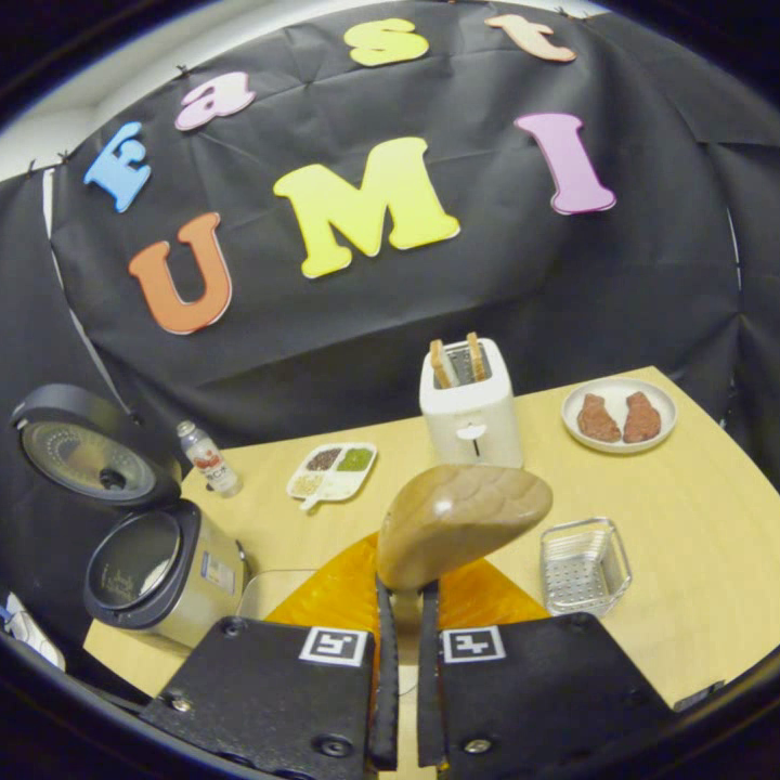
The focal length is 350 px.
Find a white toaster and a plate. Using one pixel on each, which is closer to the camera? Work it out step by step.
White toaster: at (471, 406), depth ~ 44.5 cm
Plate: at (620, 415), depth ~ 51.8 cm
Depths: 44.5 < 51.8
Closer: white toaster
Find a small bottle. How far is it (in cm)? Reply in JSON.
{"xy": [208, 457], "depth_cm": 61.4}
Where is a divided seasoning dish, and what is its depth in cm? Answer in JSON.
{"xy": [333, 471], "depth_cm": 63.7}
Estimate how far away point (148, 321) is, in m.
0.761
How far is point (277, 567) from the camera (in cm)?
45.7
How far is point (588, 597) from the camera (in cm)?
26.1
